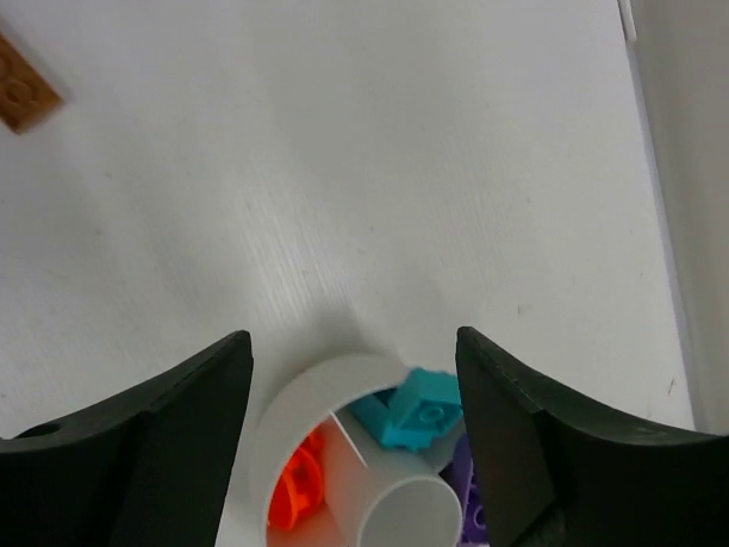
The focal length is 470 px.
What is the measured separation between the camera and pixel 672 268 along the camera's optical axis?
0.467 metres

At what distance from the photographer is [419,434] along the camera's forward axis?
10.27 inches

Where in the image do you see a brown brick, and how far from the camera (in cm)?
(17,89), 25.9 cm

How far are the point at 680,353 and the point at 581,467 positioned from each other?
1.720 feet

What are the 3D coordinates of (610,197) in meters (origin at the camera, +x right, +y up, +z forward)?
(0.226, 0.070, 0.428)

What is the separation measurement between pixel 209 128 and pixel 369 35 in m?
0.132

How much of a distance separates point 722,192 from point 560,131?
0.170m

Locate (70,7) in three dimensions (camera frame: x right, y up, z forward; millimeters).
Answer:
(-168, 152, 270)

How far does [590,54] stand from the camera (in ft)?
1.325

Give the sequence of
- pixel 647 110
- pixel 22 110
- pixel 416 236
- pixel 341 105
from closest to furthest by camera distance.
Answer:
pixel 22 110
pixel 341 105
pixel 416 236
pixel 647 110

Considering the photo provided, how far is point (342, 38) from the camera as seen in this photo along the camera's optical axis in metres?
0.326

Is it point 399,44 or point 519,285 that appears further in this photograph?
point 519,285

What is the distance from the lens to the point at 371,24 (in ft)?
1.091

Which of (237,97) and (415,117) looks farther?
(415,117)

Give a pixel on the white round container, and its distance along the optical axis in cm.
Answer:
(310, 401), 27.1 cm

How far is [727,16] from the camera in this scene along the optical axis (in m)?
0.372

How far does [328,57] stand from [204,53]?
0.081m

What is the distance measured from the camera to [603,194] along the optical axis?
1.393 feet

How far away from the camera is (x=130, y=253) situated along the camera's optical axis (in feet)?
0.959

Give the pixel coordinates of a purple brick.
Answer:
(469, 496)
